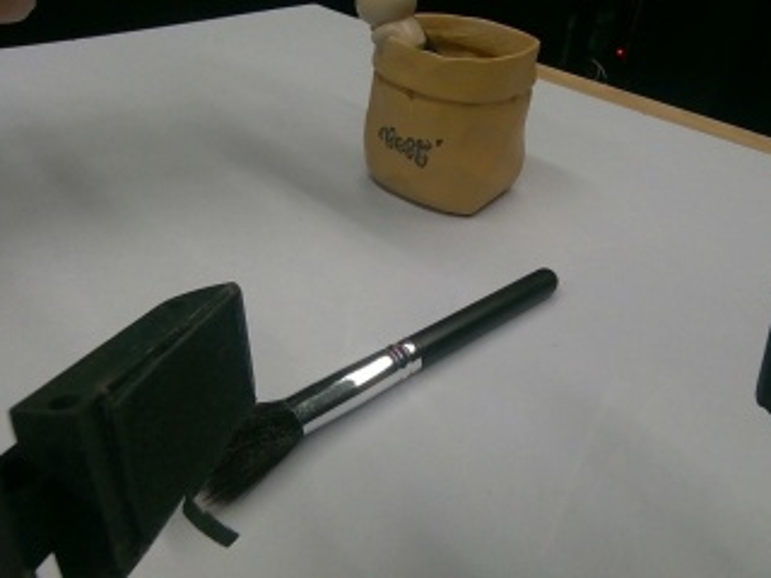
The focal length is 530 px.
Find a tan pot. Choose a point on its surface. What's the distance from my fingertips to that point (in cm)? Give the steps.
Where the fingertips would meet: at (503, 319), depth: about 11.2 cm
Tan pot: at (449, 90), depth: about 22.4 cm
Ahead = object depth - fingertip depth = 22.4 - 11.2 = 11.2 cm
Right of the fingertips: about -1.4 cm
Down from the fingertips: about -9.1 cm
Straight-line distance = sqrt(ahead^2 + right^2 + down^2) = sqrt(11.2^2 + (-1.4)^2 + (-9.1)^2) = 14.5 cm
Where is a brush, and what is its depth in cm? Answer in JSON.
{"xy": [283, 420], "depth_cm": 15.1}
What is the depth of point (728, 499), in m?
0.154
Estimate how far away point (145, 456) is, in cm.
5.7
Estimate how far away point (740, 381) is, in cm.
19.1
